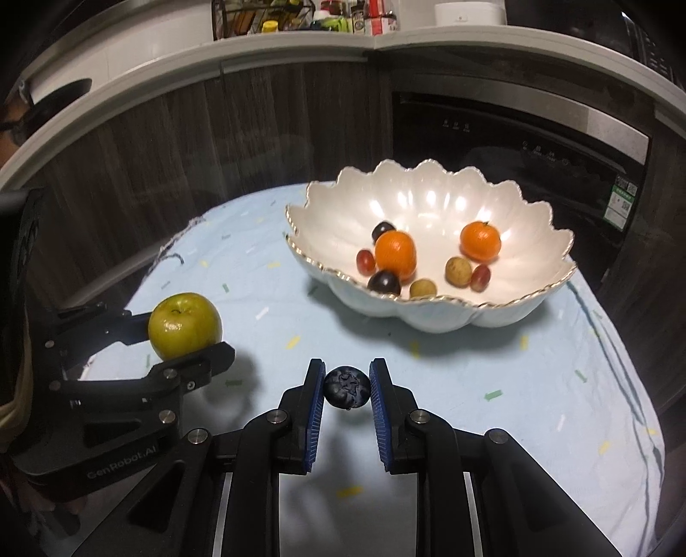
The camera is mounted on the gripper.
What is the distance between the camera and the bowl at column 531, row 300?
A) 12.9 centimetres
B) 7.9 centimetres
A
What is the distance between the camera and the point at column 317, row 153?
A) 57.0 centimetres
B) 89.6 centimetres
A
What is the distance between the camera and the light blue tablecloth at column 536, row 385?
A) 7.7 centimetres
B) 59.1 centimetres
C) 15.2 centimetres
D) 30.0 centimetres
C
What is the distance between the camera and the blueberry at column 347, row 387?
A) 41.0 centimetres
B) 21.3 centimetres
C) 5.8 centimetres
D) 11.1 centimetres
D
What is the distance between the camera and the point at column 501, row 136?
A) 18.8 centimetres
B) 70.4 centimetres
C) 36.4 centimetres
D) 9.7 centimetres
C
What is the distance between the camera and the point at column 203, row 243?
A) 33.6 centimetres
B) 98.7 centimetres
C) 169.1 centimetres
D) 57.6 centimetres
A
